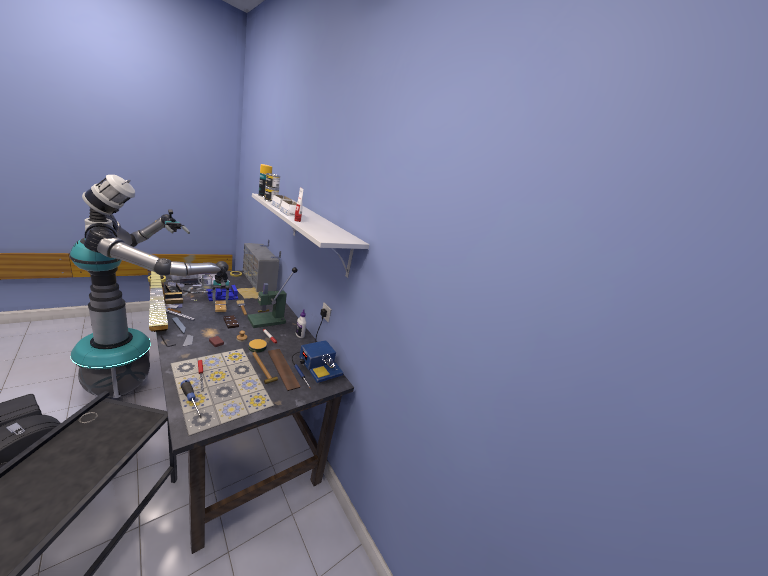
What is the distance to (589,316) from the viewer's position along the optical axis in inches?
26.21

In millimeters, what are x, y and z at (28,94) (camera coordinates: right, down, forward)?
(-2258, -1229, 1832)

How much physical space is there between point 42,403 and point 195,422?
1536 millimetres

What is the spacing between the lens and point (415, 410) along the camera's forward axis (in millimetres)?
1124

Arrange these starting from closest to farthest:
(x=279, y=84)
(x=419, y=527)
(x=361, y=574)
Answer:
(x=419, y=527) < (x=361, y=574) < (x=279, y=84)

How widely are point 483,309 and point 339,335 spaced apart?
2.839 ft

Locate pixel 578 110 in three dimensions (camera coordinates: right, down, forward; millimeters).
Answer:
(442, -404, 656)

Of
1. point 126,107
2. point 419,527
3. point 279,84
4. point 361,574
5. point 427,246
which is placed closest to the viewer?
point 427,246

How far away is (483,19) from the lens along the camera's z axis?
2.663 feet

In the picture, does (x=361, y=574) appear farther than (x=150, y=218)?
No

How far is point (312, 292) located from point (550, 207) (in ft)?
4.396

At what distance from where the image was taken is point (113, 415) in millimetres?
1276

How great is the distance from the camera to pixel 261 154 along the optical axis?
2.242 meters

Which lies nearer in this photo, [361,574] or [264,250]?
[361,574]

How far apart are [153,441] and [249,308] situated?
922mm

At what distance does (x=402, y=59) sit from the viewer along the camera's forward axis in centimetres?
105.5

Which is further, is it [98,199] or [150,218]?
[150,218]

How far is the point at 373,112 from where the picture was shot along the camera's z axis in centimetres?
119.8

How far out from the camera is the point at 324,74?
1.468 m

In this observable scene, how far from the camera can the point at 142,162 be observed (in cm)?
228.9

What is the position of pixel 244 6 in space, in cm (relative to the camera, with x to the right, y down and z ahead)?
(-105.2, -212.2, 217.4)

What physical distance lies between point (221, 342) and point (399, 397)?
3.064ft

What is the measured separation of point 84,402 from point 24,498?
107.7 centimetres
